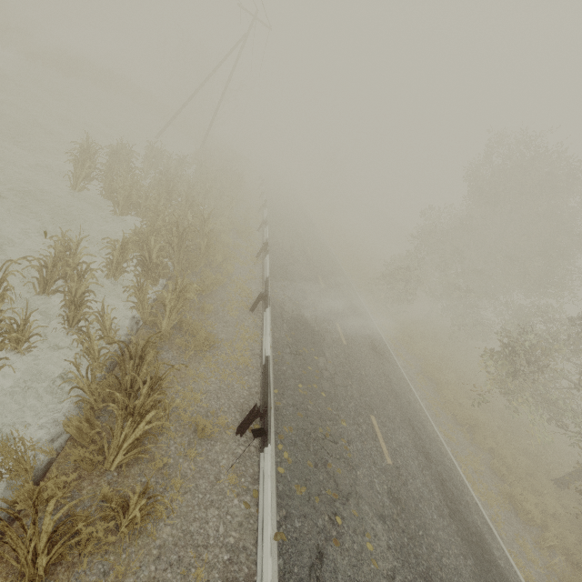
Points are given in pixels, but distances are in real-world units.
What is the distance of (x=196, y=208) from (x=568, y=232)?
22320 mm

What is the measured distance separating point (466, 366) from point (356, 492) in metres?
17.6

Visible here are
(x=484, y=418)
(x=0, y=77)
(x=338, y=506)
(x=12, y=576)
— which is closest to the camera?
(x=12, y=576)

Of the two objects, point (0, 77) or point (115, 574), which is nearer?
point (115, 574)

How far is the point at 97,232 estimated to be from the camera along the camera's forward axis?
415 inches

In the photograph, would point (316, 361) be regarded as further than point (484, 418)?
No

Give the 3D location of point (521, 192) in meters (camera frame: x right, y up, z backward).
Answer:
(14.67, 6.28, -18.52)

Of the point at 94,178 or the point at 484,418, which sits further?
the point at 484,418

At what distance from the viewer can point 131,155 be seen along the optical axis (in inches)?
592

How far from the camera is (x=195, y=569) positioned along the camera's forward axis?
4230 mm

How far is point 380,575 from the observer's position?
5355 mm

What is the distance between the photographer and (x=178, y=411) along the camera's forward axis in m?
6.07

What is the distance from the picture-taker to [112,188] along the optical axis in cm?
1202

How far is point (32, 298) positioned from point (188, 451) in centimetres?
539

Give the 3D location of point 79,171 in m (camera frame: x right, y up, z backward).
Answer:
(-8.03, 4.54, -11.05)

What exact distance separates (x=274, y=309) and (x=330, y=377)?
3484 mm

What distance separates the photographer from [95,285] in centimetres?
841

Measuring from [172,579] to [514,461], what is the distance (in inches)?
564

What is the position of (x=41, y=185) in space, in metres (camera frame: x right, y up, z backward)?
(-9.38, 3.94, -10.93)

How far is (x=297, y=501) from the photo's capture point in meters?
5.70

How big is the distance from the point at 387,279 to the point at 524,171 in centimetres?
1102

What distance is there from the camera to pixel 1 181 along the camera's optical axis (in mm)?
9875

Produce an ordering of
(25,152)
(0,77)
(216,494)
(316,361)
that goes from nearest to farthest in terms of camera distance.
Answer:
(216,494) → (316,361) → (25,152) → (0,77)
